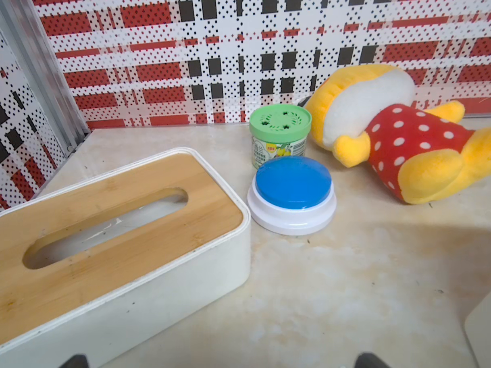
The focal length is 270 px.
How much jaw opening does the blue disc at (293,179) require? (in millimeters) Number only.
71
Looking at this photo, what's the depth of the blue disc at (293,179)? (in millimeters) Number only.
264
